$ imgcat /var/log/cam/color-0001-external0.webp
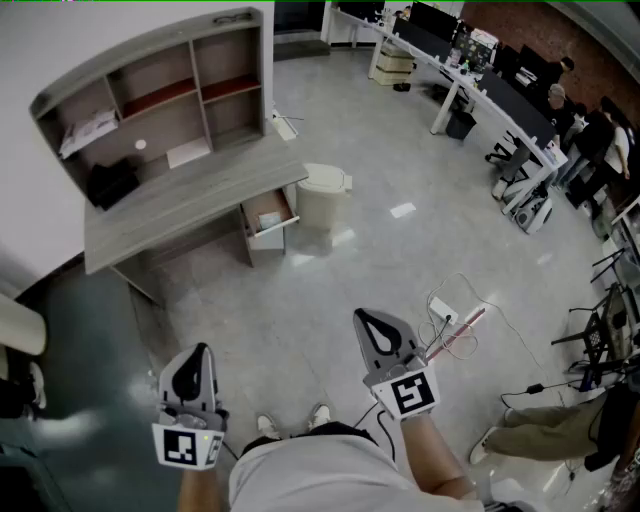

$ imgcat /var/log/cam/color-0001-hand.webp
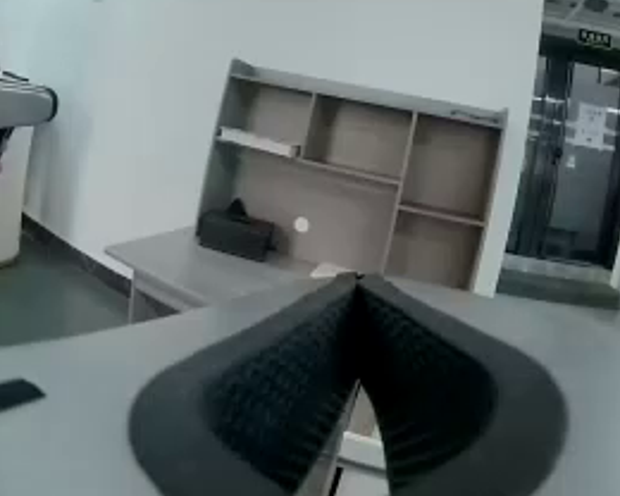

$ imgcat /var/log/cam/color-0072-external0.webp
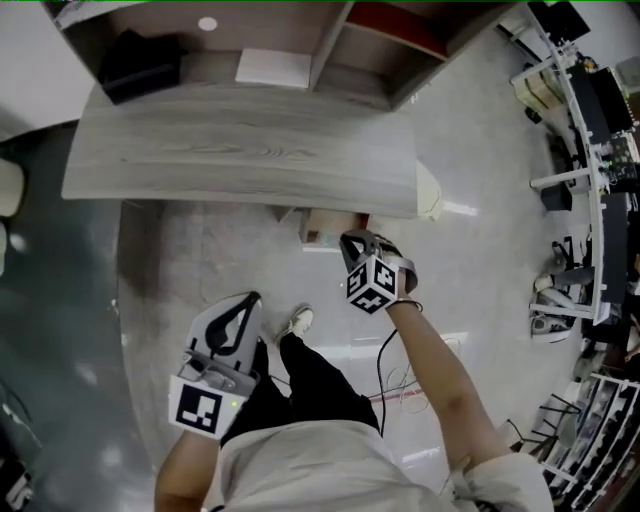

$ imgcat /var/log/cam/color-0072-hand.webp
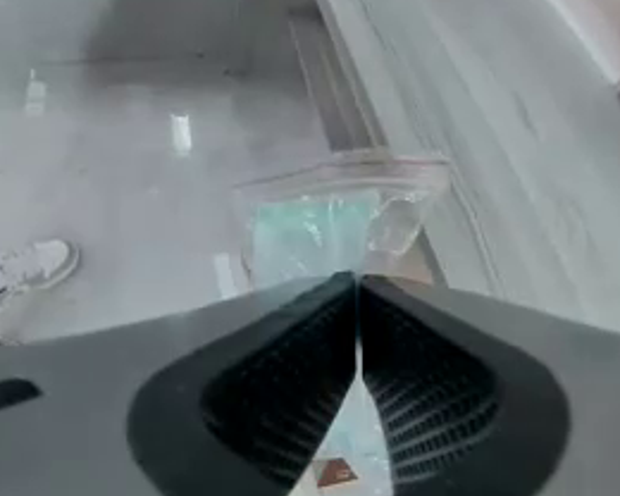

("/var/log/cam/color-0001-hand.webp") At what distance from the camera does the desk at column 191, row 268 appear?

approx. 100.4 cm

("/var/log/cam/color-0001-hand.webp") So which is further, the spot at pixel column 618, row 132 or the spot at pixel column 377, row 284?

the spot at pixel column 618, row 132

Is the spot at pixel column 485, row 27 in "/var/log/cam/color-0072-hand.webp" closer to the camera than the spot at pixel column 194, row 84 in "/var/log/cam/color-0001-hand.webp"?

yep

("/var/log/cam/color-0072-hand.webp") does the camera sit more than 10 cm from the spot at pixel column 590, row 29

yep

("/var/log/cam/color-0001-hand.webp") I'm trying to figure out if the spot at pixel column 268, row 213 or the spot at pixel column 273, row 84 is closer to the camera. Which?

the spot at pixel column 273, row 84

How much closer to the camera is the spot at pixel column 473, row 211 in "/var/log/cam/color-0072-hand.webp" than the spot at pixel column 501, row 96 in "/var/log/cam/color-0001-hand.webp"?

73.8 cm

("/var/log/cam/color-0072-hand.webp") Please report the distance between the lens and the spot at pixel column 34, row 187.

approx. 76.1 cm

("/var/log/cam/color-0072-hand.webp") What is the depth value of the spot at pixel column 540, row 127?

approx. 23.7 cm

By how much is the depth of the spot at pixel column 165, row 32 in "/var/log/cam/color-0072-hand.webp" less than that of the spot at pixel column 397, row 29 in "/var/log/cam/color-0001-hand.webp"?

15.7 cm

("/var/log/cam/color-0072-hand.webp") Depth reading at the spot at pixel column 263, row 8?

approx. 74.0 cm

